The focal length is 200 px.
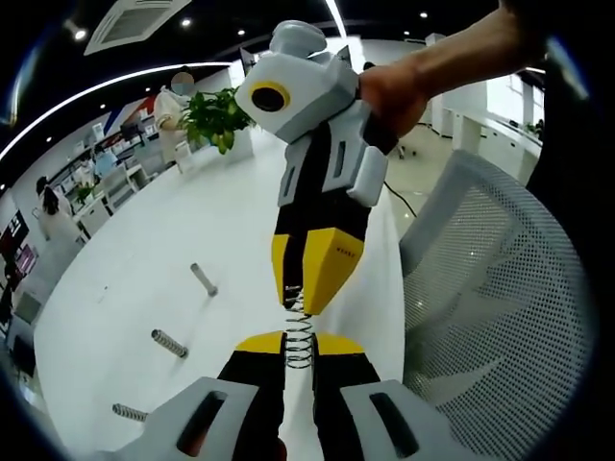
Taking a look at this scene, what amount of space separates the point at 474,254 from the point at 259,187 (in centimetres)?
47.4

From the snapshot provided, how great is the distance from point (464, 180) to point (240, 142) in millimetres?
725

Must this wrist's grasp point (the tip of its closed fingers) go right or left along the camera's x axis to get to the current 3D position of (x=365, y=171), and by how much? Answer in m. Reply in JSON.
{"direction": "right", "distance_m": 0.028}

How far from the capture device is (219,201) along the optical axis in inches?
19.14

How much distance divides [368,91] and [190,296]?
33.2 cm

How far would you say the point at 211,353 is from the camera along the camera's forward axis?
0.20 metres

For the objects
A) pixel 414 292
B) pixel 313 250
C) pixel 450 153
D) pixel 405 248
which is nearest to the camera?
pixel 313 250

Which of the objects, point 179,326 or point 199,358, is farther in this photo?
point 179,326

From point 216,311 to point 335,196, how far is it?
0.23m

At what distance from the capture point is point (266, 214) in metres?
0.40

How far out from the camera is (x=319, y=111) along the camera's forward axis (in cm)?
11.5

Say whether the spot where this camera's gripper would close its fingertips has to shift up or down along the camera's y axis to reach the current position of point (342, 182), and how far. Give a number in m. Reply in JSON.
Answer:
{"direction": "up", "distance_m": 0.087}

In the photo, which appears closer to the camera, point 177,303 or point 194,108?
point 177,303

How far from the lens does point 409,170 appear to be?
2.15 m

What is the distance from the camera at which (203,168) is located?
0.78 metres

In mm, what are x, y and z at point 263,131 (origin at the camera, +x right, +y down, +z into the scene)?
(-260, -733, 1218)

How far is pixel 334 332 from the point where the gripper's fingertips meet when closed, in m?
0.10

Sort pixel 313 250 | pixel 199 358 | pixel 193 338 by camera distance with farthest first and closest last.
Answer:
1. pixel 193 338
2. pixel 199 358
3. pixel 313 250

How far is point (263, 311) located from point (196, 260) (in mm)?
175

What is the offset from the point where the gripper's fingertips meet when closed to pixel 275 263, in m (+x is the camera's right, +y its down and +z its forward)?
(-0.021, -0.043, 0.017)

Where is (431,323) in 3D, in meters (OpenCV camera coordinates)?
(0.164, 0.106, 0.203)

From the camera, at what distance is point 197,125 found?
1.859ft

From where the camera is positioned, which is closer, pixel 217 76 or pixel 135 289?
pixel 135 289

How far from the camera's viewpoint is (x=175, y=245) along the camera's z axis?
0.38m

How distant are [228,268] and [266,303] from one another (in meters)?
0.10

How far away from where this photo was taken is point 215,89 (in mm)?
4405

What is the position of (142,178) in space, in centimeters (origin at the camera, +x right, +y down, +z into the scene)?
(-224.7, -86.4, 211.4)
